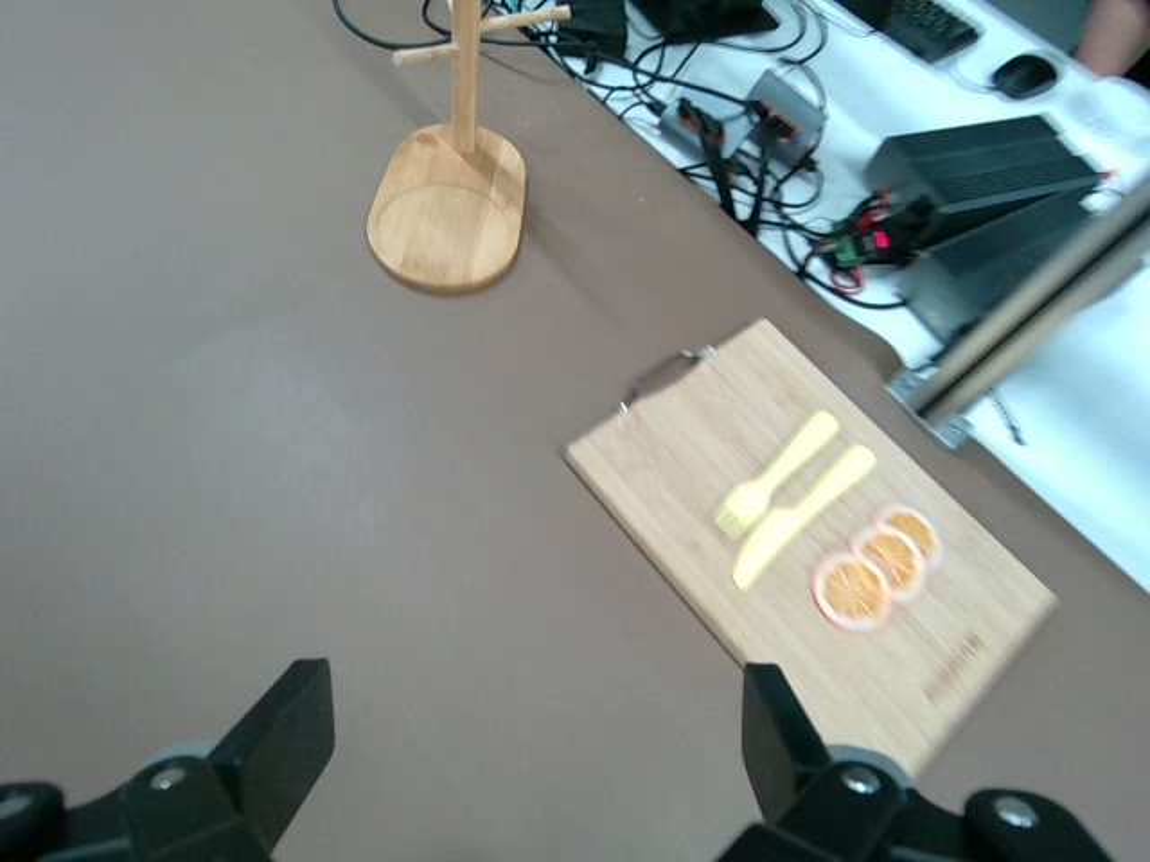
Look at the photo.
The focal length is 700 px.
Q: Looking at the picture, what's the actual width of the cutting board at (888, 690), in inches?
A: 12.9 in
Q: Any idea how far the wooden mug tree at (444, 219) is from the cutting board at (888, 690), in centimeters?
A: 53.5 cm
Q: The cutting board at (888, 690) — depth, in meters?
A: 0.487 m
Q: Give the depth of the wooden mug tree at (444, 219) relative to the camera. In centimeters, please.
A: 64.4 cm
